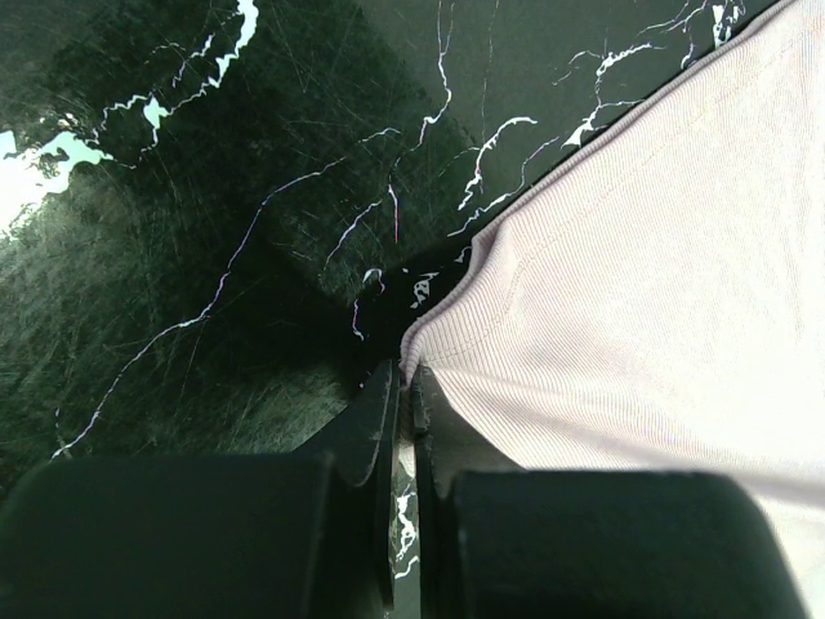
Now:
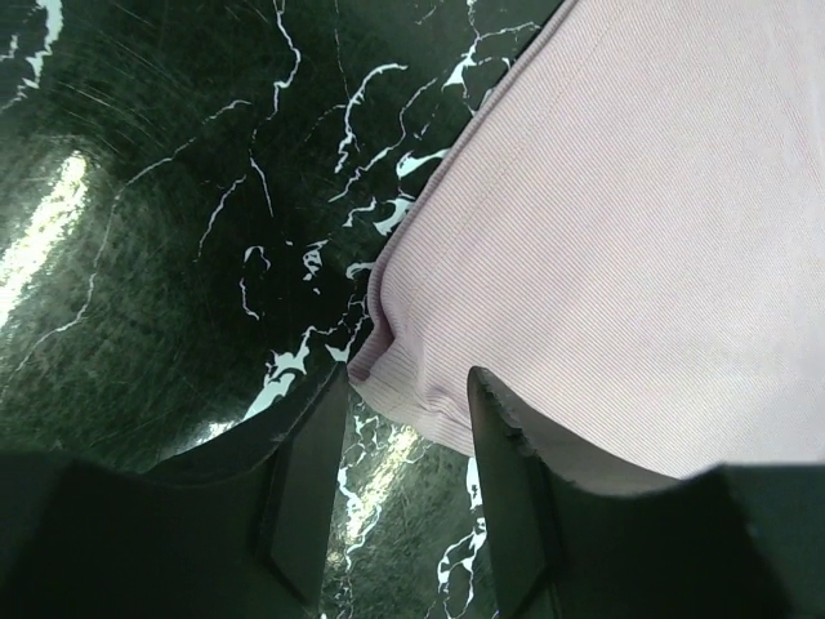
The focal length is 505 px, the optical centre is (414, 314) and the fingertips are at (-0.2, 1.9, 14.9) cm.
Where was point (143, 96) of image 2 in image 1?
[309, 110]
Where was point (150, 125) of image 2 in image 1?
[308, 139]
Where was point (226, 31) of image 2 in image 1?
[394, 62]
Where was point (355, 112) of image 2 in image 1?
[486, 156]
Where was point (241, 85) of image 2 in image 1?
[395, 115]
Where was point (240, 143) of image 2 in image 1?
[383, 169]
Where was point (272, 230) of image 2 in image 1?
[393, 255]
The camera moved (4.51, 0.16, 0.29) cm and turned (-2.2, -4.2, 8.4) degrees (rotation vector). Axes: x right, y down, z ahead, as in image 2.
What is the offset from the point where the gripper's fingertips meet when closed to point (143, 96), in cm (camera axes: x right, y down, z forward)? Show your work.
Same point in image 1: (309, 110)
Lens distortion: small
Without the rotation = (309, 110) rotated by (2.2, 4.2, -8.4) degrees = (316, 105)
Parallax in x = 316 − 143 = 173 px
Pixels from centre = 316 − 414 = -98 px
Depth = (focal length × move right − pixels from centre × move ahead) ÷ parallax = (505 × 4.51 − (-98) × 0.29) ÷ 173 = (2277.55 − (-28.42)) ÷ 173 = 2305.97 ÷ 173 = 13.3 cm
Right of the camera ≈ -7.2 cm
Down from the camera ≈ -5.9 cm
Offset = (right, down, depth) − fingertips = (-7.2, -5.9, 13.3) − (-0.2, 1.9, 14.9) = (-7.0, -7.8, -1.6) cm
Between the fingers? no
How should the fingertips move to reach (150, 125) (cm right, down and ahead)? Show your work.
Same point in image 1: (308, 139)
Lens distortion: small
Without the rotation = (308, 139) rotated by (2.2, 4.2, -8.4) degrees = (319, 135)
Parallax in x = 319 − 150 = 169 px
Pixels from centre = 319 − 414 = -95 px
Depth = (focal length × move right − pixels from centre × move ahead) ÷ parallax = (505 × 4.51 − (-95) × 0.29) ÷ 169 = (2277.55 − (-27.55)) ÷ 169 = 2305.1 ÷ 169 = 13.6 cm
Right of the camera ≈ -7.2 cm
Down from the camera ≈ -5.2 cm
Offset = (right, down, depth) − fingertips = (-7.2, -5.2, 13.6) − (-0.2, 1.9, 14.9) = (-7.0, -7.1, -1.3) cm
Between the fingers? no
